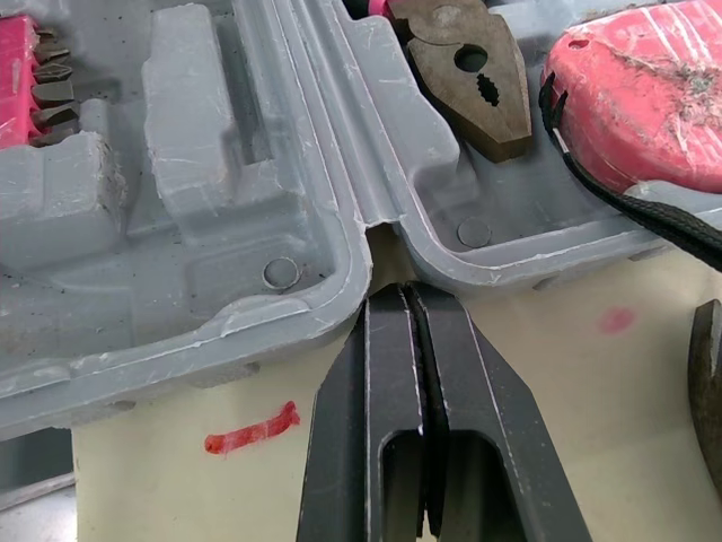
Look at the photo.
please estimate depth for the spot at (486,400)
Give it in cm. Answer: 6.2 cm
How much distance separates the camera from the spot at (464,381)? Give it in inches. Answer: 2.5 in
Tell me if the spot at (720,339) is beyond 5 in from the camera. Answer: No
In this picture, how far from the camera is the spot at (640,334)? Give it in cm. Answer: 10.4 cm
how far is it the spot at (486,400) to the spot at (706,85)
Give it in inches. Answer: 3.8 in
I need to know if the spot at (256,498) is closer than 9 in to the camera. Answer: Yes
